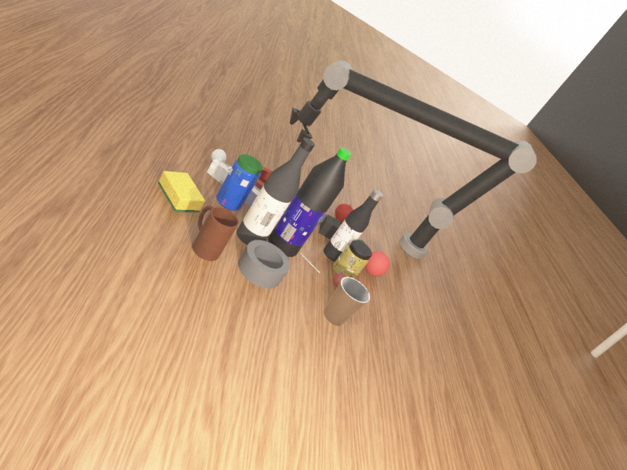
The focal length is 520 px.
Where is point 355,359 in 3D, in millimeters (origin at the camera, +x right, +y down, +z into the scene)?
(95, 282, 1168)

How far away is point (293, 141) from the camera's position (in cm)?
193.9

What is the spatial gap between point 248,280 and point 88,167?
44.8 cm

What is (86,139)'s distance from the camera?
1260 millimetres

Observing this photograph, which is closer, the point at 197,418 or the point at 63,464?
the point at 63,464

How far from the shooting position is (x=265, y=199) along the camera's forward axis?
1.22 meters

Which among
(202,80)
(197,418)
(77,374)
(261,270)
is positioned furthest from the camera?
(202,80)

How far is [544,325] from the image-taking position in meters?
1.88

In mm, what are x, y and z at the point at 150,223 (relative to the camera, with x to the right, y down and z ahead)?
(-363, -25, 1149)

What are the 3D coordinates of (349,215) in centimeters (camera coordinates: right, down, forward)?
(9.7, -5.3, 138.6)

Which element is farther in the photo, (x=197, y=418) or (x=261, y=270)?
(x=261, y=270)

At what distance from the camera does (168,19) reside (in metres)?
2.23

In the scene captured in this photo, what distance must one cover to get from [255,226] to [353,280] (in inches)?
10.53

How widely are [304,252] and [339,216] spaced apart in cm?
26.8

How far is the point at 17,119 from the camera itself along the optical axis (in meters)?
1.18

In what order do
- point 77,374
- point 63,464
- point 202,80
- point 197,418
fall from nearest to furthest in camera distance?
point 63,464
point 77,374
point 197,418
point 202,80

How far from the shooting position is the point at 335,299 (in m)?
1.20

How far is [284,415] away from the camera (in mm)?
943

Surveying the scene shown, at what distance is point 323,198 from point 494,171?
24.57 inches

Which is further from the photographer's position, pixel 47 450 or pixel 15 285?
pixel 15 285

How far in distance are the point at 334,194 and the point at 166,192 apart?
405mm

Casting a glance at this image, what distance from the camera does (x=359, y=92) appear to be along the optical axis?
5.130ft

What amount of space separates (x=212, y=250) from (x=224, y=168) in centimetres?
35.3
